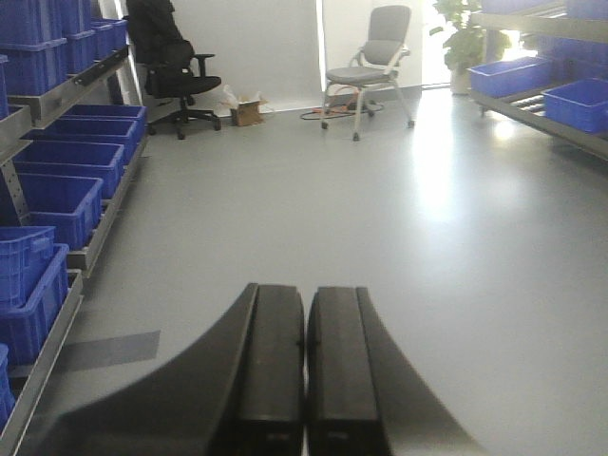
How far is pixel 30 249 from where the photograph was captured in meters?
1.202

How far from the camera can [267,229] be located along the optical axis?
7.519 ft

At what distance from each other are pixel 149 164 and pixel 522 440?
285.2 centimetres

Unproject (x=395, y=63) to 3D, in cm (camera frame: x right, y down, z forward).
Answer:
(75.8, -105.7, 344.8)

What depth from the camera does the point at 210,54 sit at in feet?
13.495

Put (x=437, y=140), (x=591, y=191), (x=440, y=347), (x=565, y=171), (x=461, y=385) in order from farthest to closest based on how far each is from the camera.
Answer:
(x=437, y=140), (x=565, y=171), (x=591, y=191), (x=440, y=347), (x=461, y=385)

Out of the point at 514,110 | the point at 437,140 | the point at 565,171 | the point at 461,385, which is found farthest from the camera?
the point at 437,140

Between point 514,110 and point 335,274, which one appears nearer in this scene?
point 335,274

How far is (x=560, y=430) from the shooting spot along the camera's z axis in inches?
46.04

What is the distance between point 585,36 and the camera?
2.331 m

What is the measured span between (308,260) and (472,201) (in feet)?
3.166

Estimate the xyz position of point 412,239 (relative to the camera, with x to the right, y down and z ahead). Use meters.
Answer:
(0.539, 0.148, 2.098)

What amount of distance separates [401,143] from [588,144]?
119.6cm

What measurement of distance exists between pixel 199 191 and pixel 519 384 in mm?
2012

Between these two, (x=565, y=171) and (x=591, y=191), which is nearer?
(x=591, y=191)

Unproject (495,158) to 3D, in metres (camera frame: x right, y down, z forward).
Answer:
(1.262, -0.304, 2.921)

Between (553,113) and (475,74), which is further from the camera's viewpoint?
(475,74)

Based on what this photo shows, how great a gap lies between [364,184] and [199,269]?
116.5 centimetres

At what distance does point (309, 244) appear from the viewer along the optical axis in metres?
2.133

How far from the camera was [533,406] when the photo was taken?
1246 mm

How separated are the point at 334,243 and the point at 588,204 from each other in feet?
4.048

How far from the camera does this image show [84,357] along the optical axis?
1540mm

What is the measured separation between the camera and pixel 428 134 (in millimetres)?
3499
